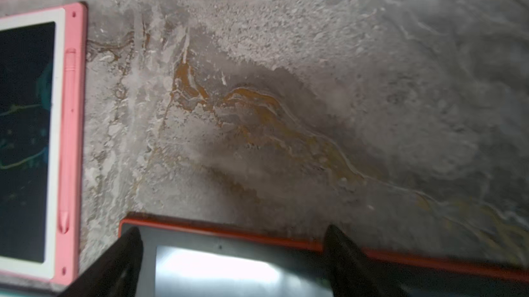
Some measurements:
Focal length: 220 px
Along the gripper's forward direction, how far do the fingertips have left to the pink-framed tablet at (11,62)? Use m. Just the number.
0.11
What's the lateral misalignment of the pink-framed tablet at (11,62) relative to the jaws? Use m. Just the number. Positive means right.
-0.18
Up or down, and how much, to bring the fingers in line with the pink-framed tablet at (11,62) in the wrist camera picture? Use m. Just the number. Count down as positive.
-0.05
